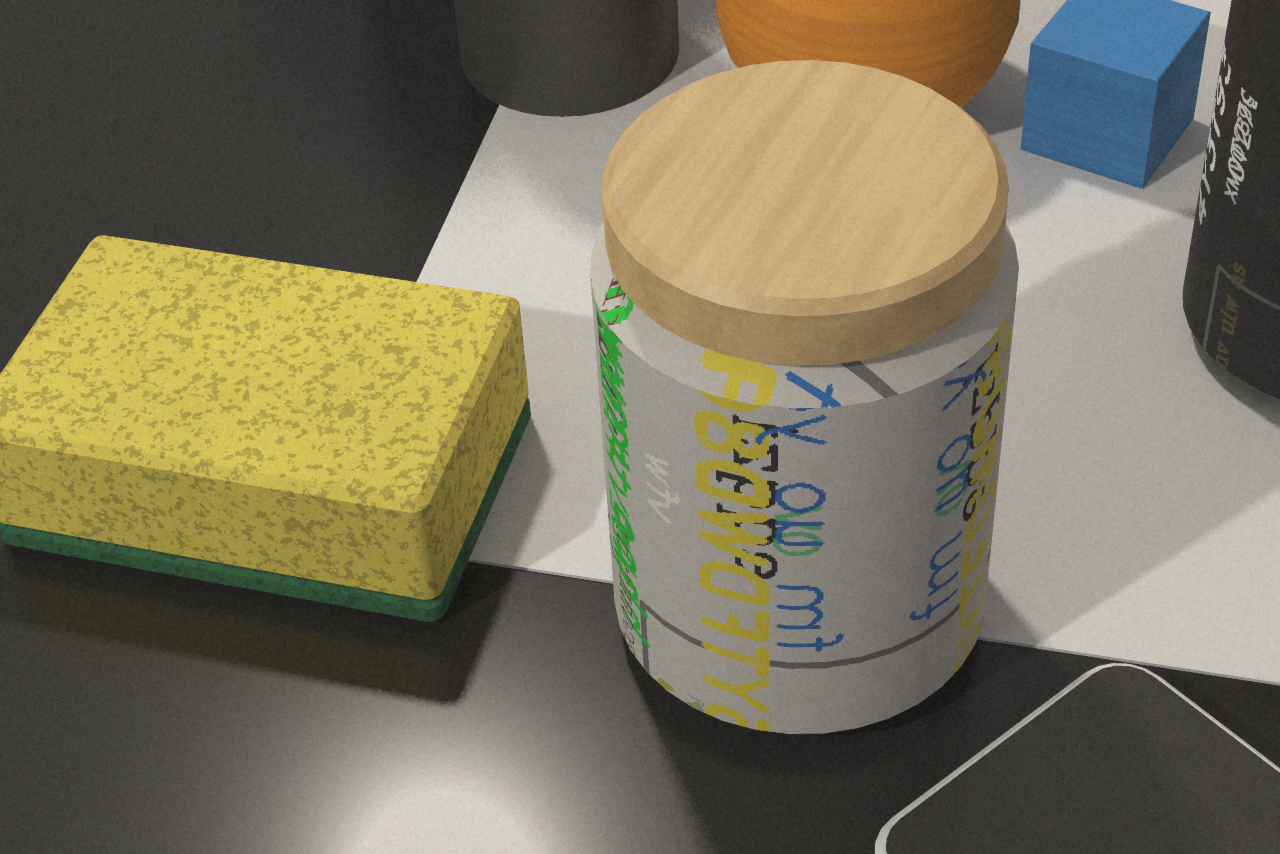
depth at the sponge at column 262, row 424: 46.6 cm
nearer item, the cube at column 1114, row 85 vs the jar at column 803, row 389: The jar
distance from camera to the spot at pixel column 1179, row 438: 50.3 cm
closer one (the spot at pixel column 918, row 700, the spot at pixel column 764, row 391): The spot at pixel column 764, row 391
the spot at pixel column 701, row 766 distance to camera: 44.5 cm
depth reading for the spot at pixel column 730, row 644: 42.7 cm
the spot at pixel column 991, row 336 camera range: 39.0 cm
